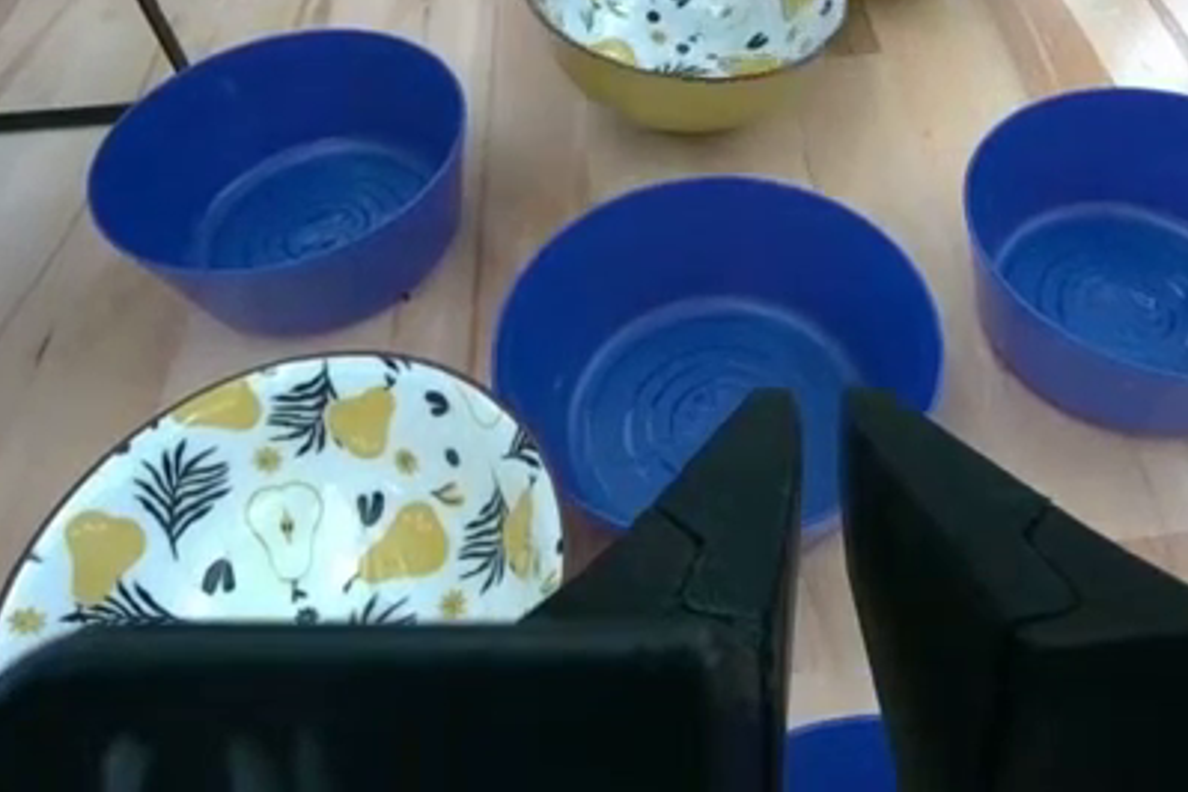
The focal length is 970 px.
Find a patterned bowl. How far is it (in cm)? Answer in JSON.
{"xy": [329, 495], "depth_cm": 26.4}
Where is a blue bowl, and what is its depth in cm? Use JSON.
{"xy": [1183, 266], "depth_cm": 34.0}
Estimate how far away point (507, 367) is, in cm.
27.1
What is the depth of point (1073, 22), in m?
0.444
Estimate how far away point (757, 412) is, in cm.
9.6
